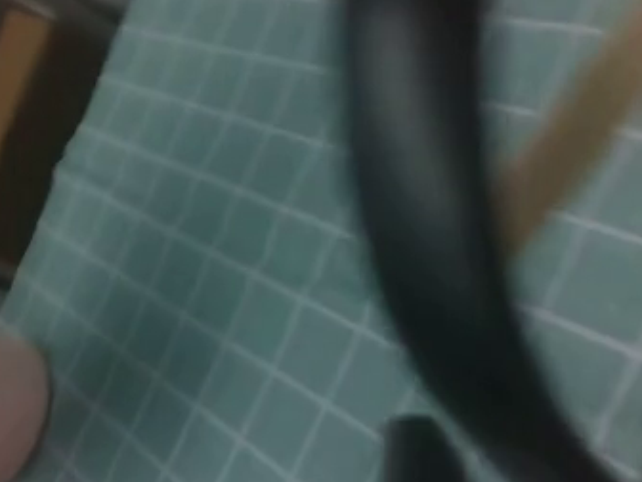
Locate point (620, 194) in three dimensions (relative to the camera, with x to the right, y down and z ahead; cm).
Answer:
(11.8, -1.8, 47.4)

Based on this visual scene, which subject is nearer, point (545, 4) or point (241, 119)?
point (545, 4)

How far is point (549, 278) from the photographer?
48.2cm

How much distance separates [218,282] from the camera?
645mm

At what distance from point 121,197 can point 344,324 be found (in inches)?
10.26

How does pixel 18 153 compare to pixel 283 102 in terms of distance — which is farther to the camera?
pixel 18 153

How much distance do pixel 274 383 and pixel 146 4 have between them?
0.374 meters

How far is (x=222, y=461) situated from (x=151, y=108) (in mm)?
288

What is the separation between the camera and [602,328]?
0.455 metres

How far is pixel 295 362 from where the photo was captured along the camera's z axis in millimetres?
573

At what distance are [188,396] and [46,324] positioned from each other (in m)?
0.189

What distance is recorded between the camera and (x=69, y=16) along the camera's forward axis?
1.183 m

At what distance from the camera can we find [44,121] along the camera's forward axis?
1209 millimetres

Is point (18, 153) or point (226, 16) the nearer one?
point (226, 16)

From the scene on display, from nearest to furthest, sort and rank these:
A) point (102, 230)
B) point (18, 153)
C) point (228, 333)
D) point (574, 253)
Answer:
point (574, 253) < point (228, 333) < point (102, 230) < point (18, 153)

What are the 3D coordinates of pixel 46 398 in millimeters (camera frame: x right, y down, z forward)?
(-171, 99, 707)

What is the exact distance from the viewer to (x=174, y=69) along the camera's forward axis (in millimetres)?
773

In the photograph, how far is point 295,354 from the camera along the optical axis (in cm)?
57.6

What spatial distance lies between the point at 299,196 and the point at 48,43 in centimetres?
65.2

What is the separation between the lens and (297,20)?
685 mm

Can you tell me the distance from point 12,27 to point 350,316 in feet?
2.478

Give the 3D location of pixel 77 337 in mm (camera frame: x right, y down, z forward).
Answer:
(-158, 63, 737)

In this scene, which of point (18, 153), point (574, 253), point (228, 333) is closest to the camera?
point (574, 253)
